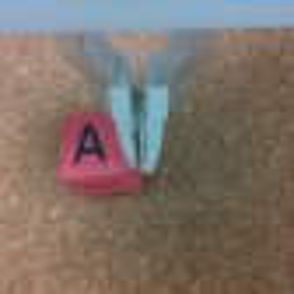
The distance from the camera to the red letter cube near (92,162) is 172 mm.
